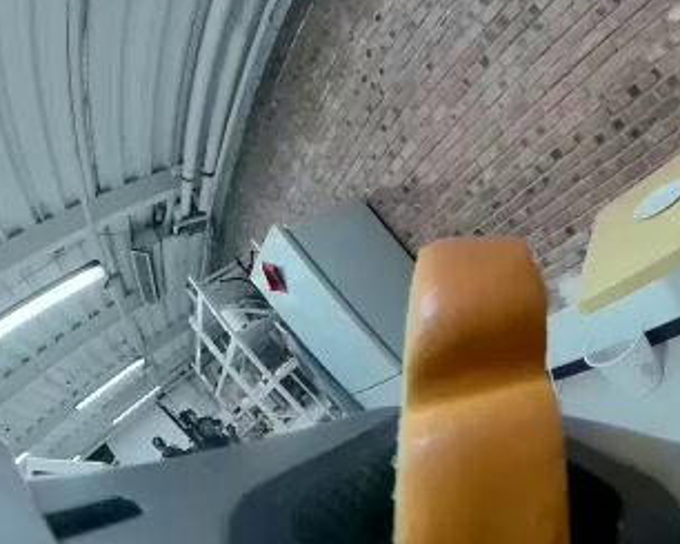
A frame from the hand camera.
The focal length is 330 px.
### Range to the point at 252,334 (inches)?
Roughly 111.5 inches.

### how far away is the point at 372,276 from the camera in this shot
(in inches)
Roughly 67.5 inches.

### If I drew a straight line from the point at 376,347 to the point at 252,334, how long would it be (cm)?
Roughly 157.4 centimeters.

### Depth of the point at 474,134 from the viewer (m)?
Roughly 1.319 meters.

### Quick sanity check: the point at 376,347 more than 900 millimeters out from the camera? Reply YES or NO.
YES.

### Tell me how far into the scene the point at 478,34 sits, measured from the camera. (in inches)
Roughly 42.8 inches.

